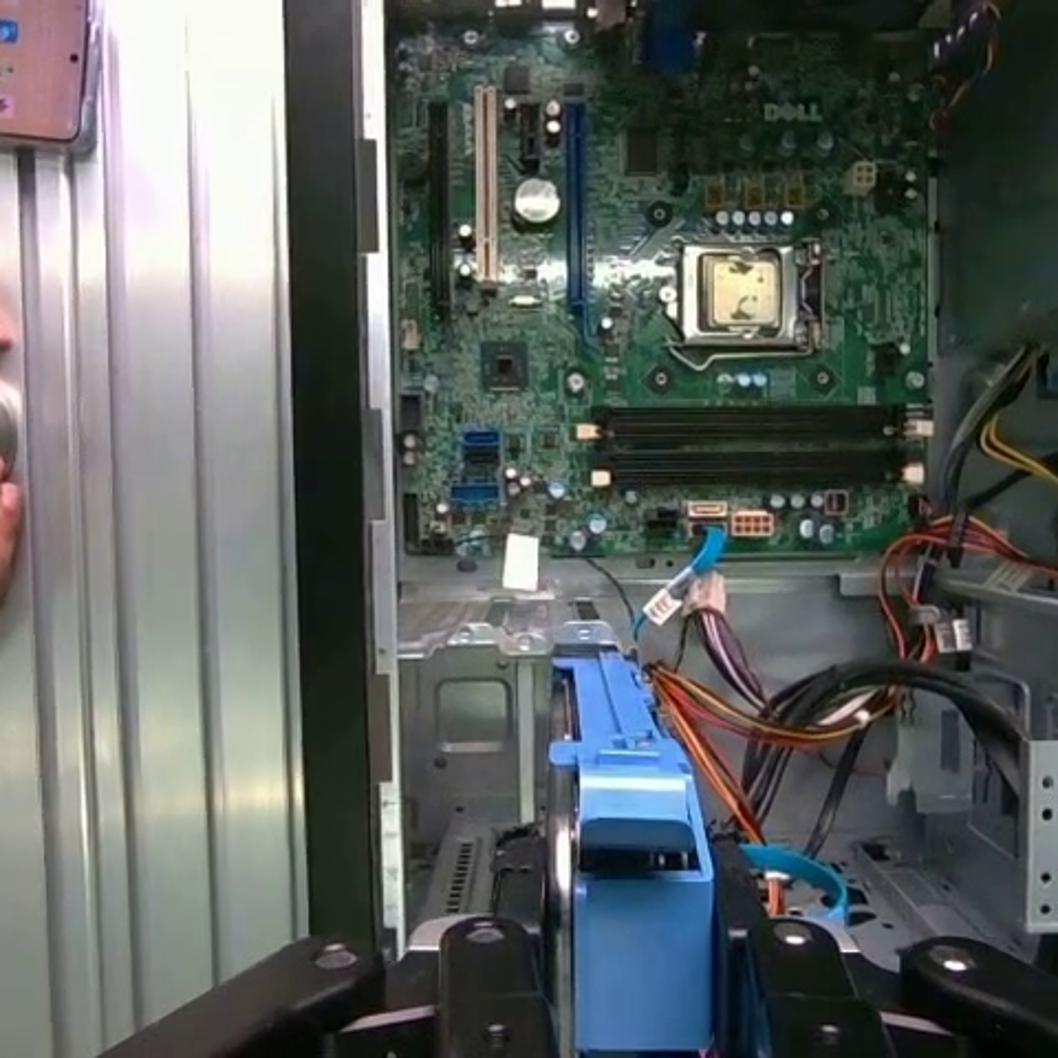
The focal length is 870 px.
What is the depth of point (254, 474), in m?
0.414
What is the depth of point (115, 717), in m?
0.419
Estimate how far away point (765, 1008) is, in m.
0.094
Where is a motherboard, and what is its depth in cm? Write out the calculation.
Location: (664, 258)
Edge pixels: (661, 56), (661, 552)
Span in pixels = 552 - 56 = 496 px
True span ~ 22.2 cm
Distance from the camera = focal length * true span / span in pixels = 870 * 22.2 / 496 = 38.9 cm
